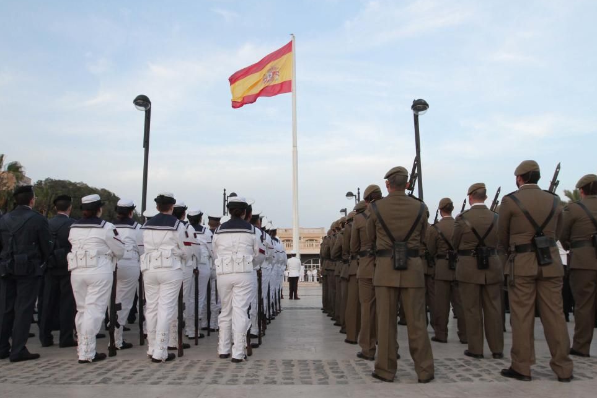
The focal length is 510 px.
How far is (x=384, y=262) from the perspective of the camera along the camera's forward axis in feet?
18.9

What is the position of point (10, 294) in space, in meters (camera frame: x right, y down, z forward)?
(-3.90, 1.30, 6.92)

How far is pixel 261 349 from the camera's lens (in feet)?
25.2

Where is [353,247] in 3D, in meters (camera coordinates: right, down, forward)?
(0.79, 0.70, 7.43)

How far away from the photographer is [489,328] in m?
6.92

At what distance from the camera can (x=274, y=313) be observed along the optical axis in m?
12.8

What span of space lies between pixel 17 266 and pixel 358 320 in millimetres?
4970

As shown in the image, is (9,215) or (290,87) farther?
(290,87)

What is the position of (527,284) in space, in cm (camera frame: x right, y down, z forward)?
(256, 95, 572)

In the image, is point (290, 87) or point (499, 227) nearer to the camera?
point (499, 227)

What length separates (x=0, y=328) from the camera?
6.86 meters

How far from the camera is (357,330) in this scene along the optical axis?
8.18 m

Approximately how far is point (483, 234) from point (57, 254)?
21.3 ft

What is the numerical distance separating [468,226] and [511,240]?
1.24 m

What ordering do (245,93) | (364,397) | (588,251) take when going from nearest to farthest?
(364,397), (588,251), (245,93)

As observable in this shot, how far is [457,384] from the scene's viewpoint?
17.3 ft

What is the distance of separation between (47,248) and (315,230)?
231 feet

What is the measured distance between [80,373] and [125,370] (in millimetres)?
500

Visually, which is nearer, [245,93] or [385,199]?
[385,199]

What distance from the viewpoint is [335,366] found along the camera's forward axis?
20.7 ft

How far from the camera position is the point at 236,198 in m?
7.05

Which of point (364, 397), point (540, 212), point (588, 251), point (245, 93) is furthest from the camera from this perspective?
point (245, 93)

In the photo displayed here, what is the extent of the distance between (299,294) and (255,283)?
15.2 meters
